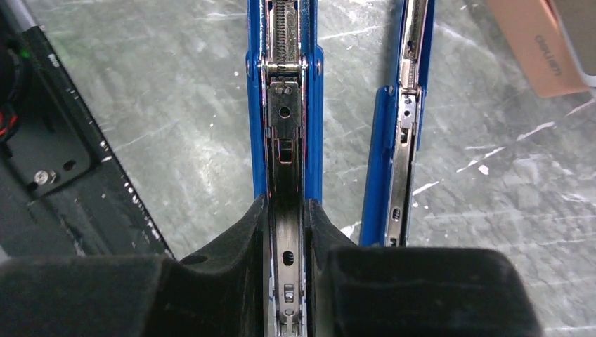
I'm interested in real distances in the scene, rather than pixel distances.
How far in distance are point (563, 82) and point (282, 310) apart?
0.232 metres

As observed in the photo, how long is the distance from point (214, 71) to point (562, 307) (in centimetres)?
34.1

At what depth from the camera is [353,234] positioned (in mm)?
246

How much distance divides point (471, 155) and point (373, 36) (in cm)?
12.0

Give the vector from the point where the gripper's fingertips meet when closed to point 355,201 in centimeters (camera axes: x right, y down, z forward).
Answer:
(4.7, 0.8, 9.4)

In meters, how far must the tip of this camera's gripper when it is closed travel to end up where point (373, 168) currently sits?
0.104

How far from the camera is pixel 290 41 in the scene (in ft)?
0.369

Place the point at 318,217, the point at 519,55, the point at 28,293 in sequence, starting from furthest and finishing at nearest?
the point at 519,55, the point at 318,217, the point at 28,293

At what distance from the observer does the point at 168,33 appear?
9.22 inches

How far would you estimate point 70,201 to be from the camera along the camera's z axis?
0.803 ft

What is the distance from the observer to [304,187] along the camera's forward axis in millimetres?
130

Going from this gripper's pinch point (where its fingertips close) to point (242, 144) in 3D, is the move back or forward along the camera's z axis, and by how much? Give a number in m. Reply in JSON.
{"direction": "forward", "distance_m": 0.092}

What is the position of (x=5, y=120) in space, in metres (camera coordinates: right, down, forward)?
(-0.225, -0.035, 0.228)

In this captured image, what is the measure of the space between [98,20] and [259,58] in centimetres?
20.1

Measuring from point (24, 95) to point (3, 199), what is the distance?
0.085 meters

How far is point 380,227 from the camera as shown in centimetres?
22.6

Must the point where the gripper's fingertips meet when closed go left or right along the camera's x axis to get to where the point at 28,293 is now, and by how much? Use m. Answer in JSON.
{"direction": "left", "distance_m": 0.023}

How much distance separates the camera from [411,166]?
21.5cm

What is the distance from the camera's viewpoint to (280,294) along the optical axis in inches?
5.43

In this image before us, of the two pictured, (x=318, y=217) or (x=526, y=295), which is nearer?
(x=526, y=295)

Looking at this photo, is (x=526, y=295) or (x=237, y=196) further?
(x=237, y=196)

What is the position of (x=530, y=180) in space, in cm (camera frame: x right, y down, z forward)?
(18.0, 1.0, 23.9)

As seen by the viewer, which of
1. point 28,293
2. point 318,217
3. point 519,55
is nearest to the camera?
point 28,293

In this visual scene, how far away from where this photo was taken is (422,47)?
0.209m

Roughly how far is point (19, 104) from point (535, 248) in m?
0.420

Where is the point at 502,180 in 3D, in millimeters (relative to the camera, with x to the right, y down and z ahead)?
(157, 11, 240)
